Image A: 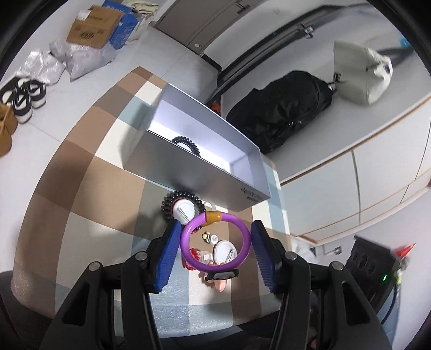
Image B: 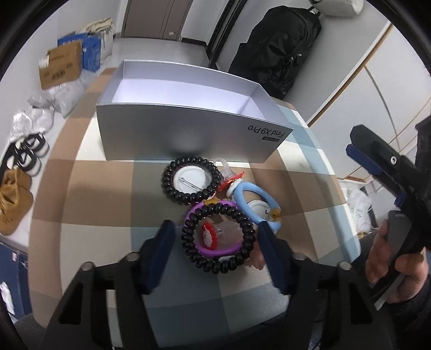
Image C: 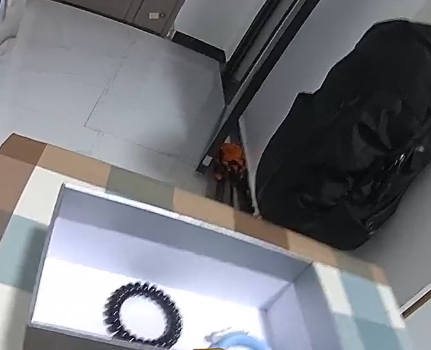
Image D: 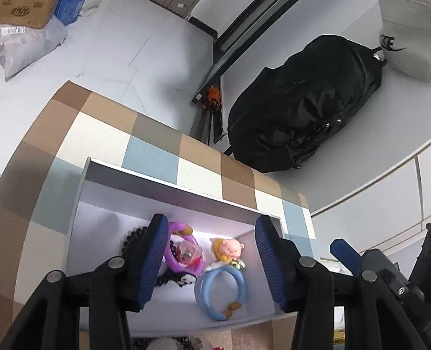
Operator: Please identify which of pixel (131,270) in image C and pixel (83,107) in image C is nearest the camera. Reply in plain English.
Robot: That's pixel (131,270) in image C.
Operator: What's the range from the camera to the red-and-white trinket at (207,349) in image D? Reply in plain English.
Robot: It's about 13.8 centimetres away.
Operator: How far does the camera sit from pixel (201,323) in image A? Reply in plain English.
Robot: I'd say 13.0 centimetres.
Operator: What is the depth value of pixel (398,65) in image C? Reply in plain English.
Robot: Somewhere near 52.6 centimetres.
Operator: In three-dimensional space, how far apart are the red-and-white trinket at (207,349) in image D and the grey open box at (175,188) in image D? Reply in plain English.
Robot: It's about 13.7 centimetres.
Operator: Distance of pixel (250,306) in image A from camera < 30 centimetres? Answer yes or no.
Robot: yes
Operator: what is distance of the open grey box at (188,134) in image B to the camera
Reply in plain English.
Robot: About 13.3 centimetres from the camera.
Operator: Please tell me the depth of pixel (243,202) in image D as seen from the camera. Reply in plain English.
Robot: Pixel (243,202) in image D sits about 28.7 centimetres away.
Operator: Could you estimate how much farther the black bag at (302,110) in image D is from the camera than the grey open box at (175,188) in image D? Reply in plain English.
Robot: My estimate is 29.3 centimetres.
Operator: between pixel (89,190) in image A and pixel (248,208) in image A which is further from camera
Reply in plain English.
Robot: Pixel (248,208) in image A is more distant.
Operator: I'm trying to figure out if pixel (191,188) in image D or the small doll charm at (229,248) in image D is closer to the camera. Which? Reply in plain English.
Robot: That's the small doll charm at (229,248) in image D.
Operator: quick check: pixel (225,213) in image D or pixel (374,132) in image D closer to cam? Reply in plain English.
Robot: Should be pixel (225,213) in image D.
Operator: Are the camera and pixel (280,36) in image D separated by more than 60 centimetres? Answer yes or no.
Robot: yes
